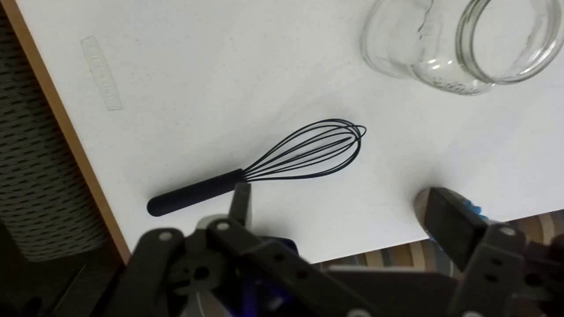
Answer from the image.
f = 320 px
Input: Report the point-to-point distance between the spot at pixel (442, 95) and the raised label at (101, 72).
Output: Roughly 37.8 cm.
Input: I want the one farther from the camera, the spot at pixel (131, 189) or the spot at pixel (250, 300).
Output: It would be the spot at pixel (131, 189).
Input: What distance separates the spot at pixel (529, 105) from the camera?
Output: I'd say 38.7 cm.
Input: Depth to the raised label at (101, 72), please.
Output: Its depth is about 34.2 cm.
